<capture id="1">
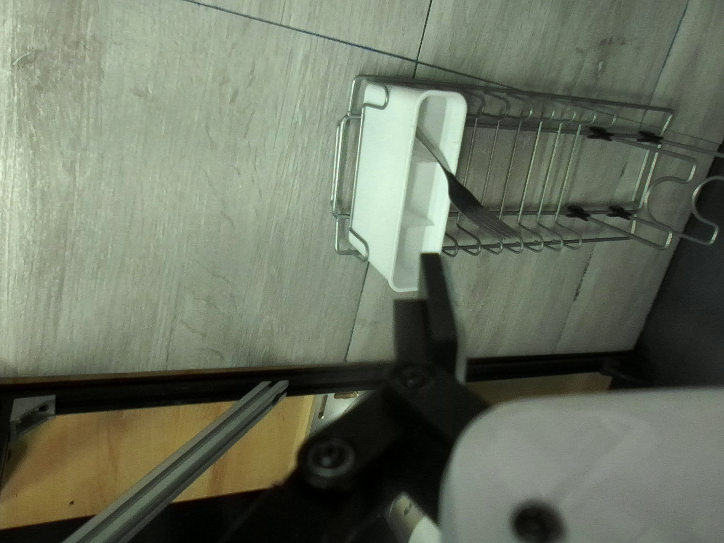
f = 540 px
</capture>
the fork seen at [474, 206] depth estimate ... 40.1 centimeters
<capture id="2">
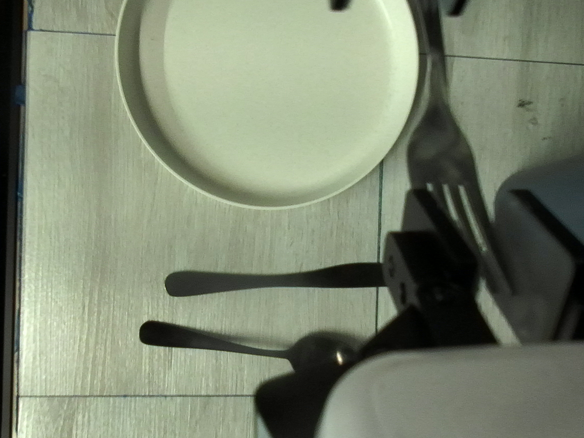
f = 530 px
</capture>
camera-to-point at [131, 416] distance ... 44.1 centimeters
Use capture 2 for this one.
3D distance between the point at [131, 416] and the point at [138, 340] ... 6.6 centimeters
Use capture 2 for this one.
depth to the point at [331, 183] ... 46.2 centimeters
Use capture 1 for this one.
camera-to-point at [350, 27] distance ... 43.7 centimeters
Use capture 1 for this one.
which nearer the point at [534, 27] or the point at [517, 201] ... The point at [534, 27]
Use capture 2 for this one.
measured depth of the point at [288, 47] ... 46.2 centimeters
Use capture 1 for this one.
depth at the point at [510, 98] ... 52.4 centimeters
